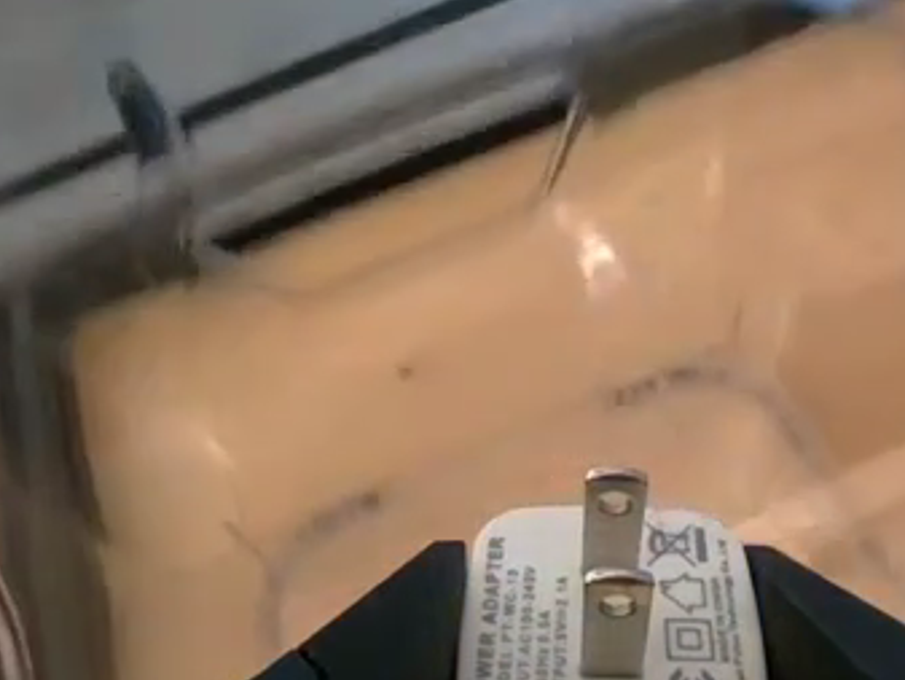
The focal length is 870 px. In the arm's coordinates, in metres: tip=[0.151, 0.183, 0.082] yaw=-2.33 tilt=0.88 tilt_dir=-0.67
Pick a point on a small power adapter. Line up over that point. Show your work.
Small power adapter: pixel (602, 670)
Spot straight below the gripper: (595, 582)
Error right in the picture ≈ 0.001 m
Error up in the picture ≈ -0.016 m
Picture right, in the arm's axes = (cos(yaw), sin(yaw)) = (cos(-2.33), sin(-2.33)) = (-0.688, -0.725)
Picture up, in the arm's axes = (-sin(yaw), cos(yaw)) = (0.725, -0.688)
Move = error right · picture right + error up · picture up = 0.001 · (-0.688, -0.725) + (-0.016) · (0.725, -0.688) = (-0.012, 0.010) m
Goal = tip + move = (0.151, 0.183) + (-0.012, 0.010) = (0.139, 0.193) m
Length of the move = √((-0.012)² + 0.010²) = 0.016 m
Lined up before the move (within 0.02 m)? 0.016 < 0.02, so yes
